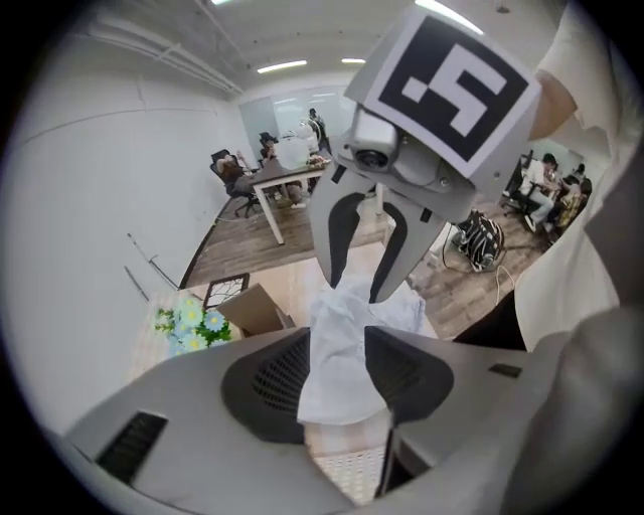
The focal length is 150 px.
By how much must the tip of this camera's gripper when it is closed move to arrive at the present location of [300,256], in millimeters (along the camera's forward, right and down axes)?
(1409, -346, -30)

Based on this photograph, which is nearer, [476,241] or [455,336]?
[455,336]

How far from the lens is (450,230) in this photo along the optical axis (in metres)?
0.98

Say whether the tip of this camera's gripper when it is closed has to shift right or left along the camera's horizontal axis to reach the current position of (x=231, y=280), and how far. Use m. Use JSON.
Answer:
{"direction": "left", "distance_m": 0.321}

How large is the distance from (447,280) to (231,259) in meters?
2.27

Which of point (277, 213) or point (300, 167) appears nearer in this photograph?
point (300, 167)

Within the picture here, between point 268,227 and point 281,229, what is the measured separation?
231mm

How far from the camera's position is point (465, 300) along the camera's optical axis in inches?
39.38

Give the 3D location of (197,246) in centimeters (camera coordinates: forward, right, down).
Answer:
(174.9, -193.2, -11.0)

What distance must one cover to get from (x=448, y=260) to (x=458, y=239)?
11.07 inches

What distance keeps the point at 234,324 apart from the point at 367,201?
227.3 centimetres

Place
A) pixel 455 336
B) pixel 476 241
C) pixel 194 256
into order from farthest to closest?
pixel 194 256 > pixel 476 241 > pixel 455 336

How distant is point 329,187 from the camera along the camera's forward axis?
126 mm

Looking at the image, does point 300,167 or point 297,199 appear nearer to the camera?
point 300,167

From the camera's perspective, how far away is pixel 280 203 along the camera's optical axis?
7.502 feet

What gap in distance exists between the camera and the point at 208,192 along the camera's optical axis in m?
2.08

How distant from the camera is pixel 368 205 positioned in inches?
82.87

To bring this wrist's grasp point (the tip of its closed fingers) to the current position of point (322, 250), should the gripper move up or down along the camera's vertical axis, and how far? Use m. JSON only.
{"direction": "up", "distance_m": 0.057}

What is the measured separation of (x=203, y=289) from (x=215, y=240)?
80.79 inches

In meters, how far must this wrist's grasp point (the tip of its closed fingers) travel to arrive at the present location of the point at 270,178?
1.35

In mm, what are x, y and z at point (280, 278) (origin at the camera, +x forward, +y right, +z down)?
(417, -152, 67)

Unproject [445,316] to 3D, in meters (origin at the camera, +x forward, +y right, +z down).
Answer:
(0.961, 0.840, 0.468)

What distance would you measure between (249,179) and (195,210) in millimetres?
928

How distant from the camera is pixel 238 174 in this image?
6.592ft

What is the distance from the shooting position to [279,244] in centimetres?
168.2

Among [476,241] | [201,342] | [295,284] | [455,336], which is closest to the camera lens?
[201,342]

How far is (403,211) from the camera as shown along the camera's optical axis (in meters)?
0.12
